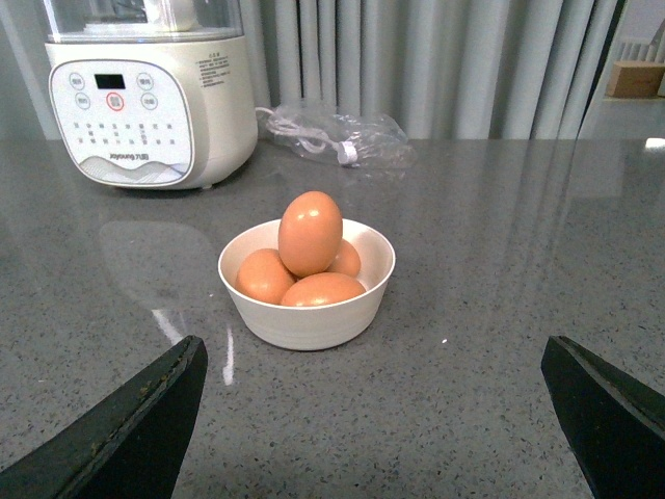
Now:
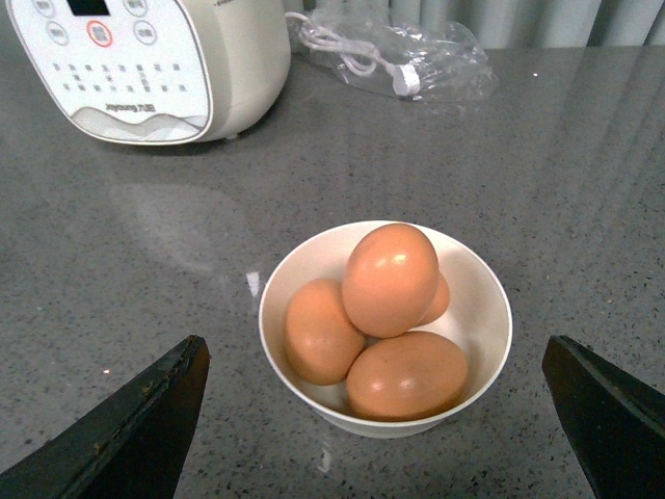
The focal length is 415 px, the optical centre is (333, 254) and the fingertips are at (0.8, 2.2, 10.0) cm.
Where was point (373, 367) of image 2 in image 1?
[297, 287]
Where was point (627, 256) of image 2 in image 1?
[499, 253]
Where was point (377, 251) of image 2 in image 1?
[298, 208]
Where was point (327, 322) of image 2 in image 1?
[267, 267]
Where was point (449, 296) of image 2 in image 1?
[360, 264]
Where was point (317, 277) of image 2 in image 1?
[263, 247]
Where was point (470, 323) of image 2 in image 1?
[375, 282]
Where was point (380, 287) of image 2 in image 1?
[300, 230]
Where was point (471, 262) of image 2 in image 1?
[374, 237]
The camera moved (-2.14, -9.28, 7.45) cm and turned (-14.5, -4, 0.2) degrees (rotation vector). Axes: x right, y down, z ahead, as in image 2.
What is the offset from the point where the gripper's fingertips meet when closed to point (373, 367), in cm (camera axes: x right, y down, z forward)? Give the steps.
Match in image 1: (297, 287)
Lens distortion: small
Without the rotation = (297, 287) rotated by (14.5, 4, -0.2) degrees = (326, 181)
Parallax in y = 181 - 367 = -186 px
Pixels from centre = 181 - 254 = -73 px
Depth = (focal length * move down - pixels from centre * move ahead) / parallax = (415 * (-9.28) - (-73) * 7.45) / (-186) = (-3851.2 - (-543.85)) / (-186) = -3307.35 / (-186) = 17.8 cm
Right of the camera = (x - centre x) * depth / focal length = (373 - 333) * 17.8 / 415 = 1.7 cm
Down from the camera = (y - centre y) * depth / focal length = (367 - 254) * 17.8 / 415 = 4.8 cm
Offset = (right, down, depth) - fingertips = (1.7, 4.8, 17.8) - (0.8, 2.2, 10.0) = (0.9, 2.6, 7.8) cm
Between the fingers? no
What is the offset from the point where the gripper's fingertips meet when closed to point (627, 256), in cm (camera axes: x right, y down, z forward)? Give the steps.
Match in image 1: (499, 253)
Lens distortion: small
Without the rotation = (499, 253) rotated by (14.5, 4, -0.2) degrees = (540, 143)
Parallax in y = 143 - 256 = -113 px
Pixels from centre = 143 - 254 = -111 px
Depth = (focal length * move down - pixels from centre * move ahead) / parallax = (415 * (-9.28) - (-111) * 7.45) / (-113) = (-3851.2 - (-826.95)) / (-113) = -3024.25 / (-113) = 26.8 cm
Right of the camera ≈ 19.2 cm
Down from the camera ≈ 0.1 cm
Offset = (right, down, depth) - fingertips = (19.2, 0.1, 26.8) - (0.8, 2.2, 10.0) = (18.4, -2.1, 16.8) cm
Between the fingers? no
